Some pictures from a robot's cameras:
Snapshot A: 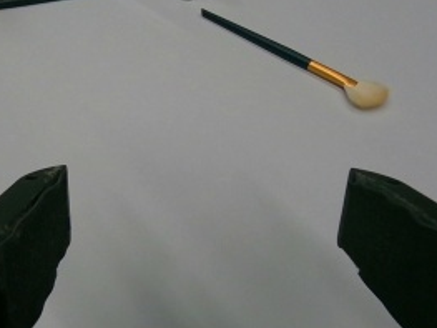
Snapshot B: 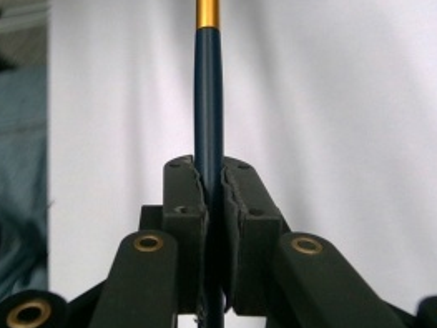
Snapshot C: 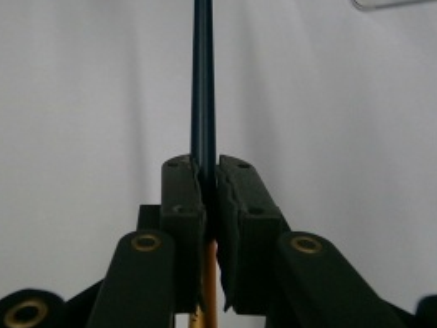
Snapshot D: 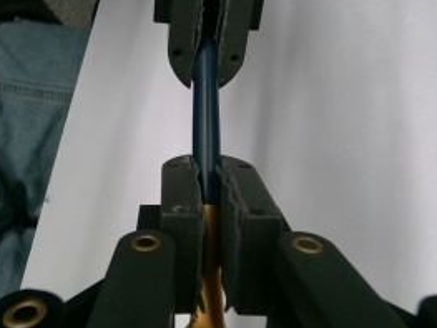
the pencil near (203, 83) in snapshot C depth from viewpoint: 9.4 cm
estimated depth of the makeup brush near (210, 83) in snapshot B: 10.4 cm
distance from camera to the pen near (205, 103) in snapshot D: 9.5 cm
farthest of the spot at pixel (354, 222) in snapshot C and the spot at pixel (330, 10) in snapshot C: the spot at pixel (330, 10) in snapshot C
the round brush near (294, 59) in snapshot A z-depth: 27.6 cm
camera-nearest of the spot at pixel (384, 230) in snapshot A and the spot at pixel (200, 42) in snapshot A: the spot at pixel (384, 230) in snapshot A
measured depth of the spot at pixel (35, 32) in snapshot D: 30.7 cm
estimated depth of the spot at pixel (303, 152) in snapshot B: 19.7 cm
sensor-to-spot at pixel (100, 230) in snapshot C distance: 16.8 cm
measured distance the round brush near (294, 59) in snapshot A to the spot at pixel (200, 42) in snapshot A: 7.4 cm
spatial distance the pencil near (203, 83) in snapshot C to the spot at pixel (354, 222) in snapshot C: 12.1 cm
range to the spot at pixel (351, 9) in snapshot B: 23.8 cm
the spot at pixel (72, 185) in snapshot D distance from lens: 18.8 cm
